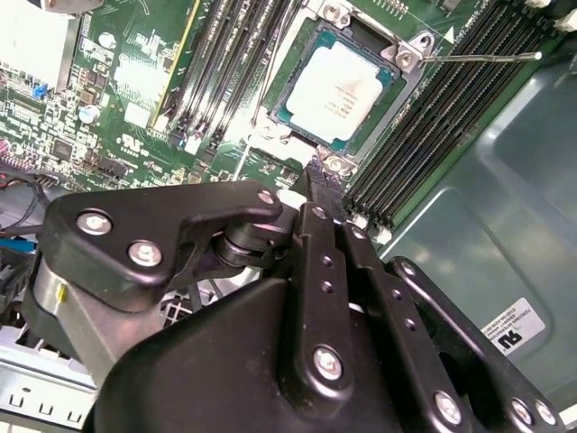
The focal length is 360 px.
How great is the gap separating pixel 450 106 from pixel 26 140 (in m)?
0.260

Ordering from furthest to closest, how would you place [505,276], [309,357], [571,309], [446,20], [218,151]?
[218,151] → [446,20] → [505,276] → [571,309] → [309,357]

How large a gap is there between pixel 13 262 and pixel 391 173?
235 millimetres

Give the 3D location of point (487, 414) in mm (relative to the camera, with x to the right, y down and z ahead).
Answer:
(45, 45, 80)

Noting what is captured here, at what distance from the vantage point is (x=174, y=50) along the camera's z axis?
193mm

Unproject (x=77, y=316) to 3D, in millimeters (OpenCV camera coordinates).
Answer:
(-40, 19, 67)

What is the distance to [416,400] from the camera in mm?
64

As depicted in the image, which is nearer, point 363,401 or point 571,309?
point 363,401

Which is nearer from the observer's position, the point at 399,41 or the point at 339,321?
the point at 339,321

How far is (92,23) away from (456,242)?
0.229 meters

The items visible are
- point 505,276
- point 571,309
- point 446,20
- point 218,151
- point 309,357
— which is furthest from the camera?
point 218,151

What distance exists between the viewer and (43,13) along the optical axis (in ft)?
0.586

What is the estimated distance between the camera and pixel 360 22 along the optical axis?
0.599 ft

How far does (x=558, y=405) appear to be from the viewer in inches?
4.98

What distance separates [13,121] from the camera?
0.217 meters

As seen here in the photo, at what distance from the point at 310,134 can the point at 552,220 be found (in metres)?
0.127

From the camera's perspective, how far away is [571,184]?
6.01 inches

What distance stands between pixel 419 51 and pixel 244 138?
109 mm

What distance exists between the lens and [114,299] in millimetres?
67

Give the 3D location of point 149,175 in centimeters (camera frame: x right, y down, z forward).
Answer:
(-9.1, -2.6, 23.5)

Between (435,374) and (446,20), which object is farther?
(446,20)

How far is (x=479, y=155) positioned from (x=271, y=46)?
13.5 centimetres

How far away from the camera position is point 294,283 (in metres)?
0.083
